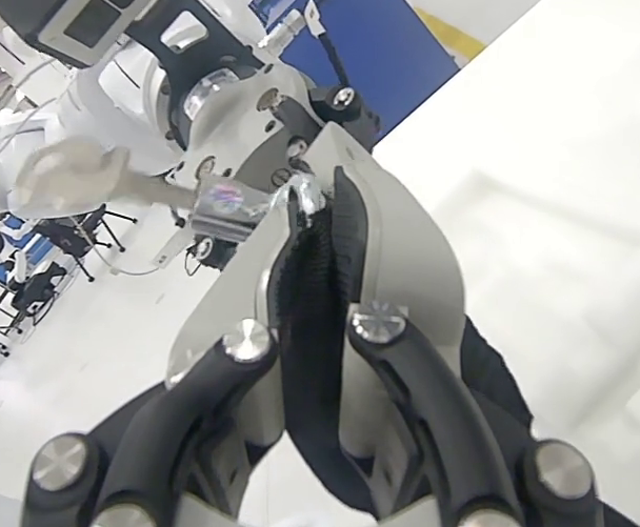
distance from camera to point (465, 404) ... 7.7 centimeters
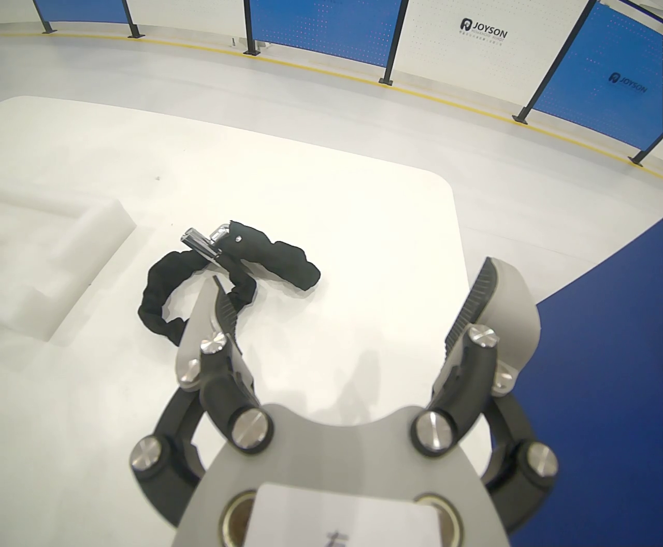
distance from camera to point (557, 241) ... 143.6 centimeters
